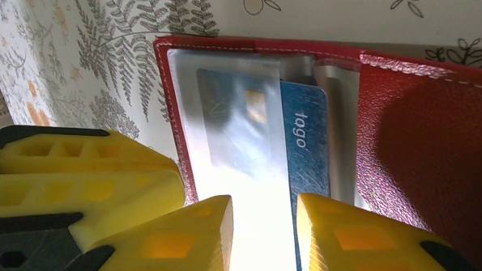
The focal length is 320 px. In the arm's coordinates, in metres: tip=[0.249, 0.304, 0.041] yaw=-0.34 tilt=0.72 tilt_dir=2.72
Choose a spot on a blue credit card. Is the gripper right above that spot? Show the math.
Blue credit card: at (304, 103)
Where the gripper would land: (302, 177)
Error right in the image ≈ 0.001 m
Error up in the image ≈ 0.028 m
Image right, in the arm's axes = (cos(yaw), sin(yaw)) = (cos(-0.34), sin(-0.34)) = (0.943, -0.333)
Image up, in the arm's axes = (-sin(yaw), cos(yaw)) = (0.333, 0.943)
Move = error right · image right + error up · image up = 0.001 · (0.943, -0.333) + 0.028 · (0.333, 0.943) = (0.010, 0.026) m
New position = tip + move = (0.249, 0.304) + (0.010, 0.026) = (0.259, 0.330) m
Length of the move = √(0.010² + 0.026²) = 0.028 m
Lined up (within 0.02 m)? 0.028 ≥ 0.02, so no
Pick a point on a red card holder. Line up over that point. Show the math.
Red card holder: at (438, 127)
Where the gripper would land: (302, 177)
Error right in the image ≈ 0.037 m
Error up in the image ≈ 0.031 m
Image right, in the arm's axes = (cos(yaw), sin(yaw)) = (cos(-0.34), sin(-0.34)) = (0.943, -0.333)
Image up, in the arm's axes = (-sin(yaw), cos(yaw)) = (0.333, 0.943)
Move = error right · image right + error up · image up = 0.037 · (0.943, -0.333) + 0.031 · (0.333, 0.943) = (0.045, 0.017) m
New position = tip + move = (0.249, 0.304) + (0.045, 0.017) = (0.294, 0.321) m
Length of the move = √(0.045² + 0.017²) = 0.048 m
Lined up before the move (within 0.02 m)? 0.048 ≥ 0.02, so no
